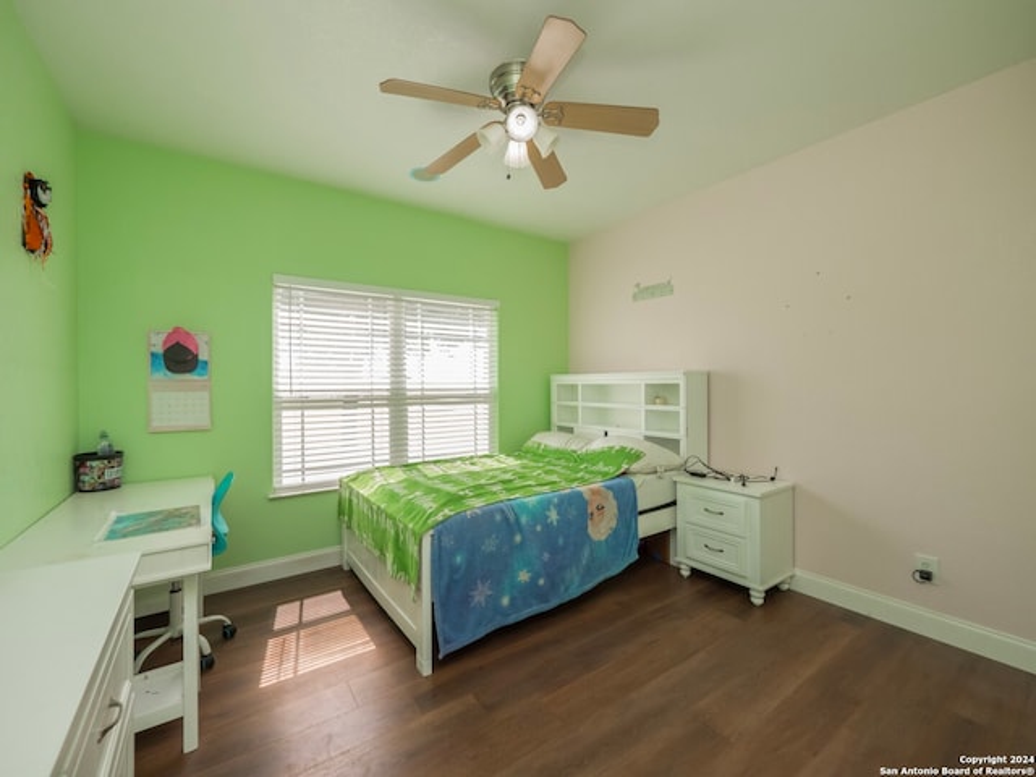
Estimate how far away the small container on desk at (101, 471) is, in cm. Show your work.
Edge pixels: (72, 471), (123, 471)
Real span ~ 26.5 cm
Span in the image = 123 - 72 = 51 px
Focal length ~ 440 px
Distance = focal length * real span / span in the image = 440 * 26.5 / 51 = 228.6 cm
